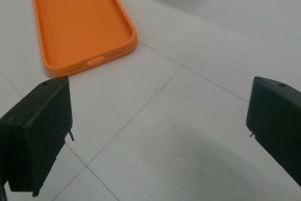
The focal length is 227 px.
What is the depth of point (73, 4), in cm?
22.4
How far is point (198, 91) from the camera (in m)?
0.15
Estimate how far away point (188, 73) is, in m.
0.16
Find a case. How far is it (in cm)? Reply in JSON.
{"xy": [79, 16], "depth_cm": 21.2}
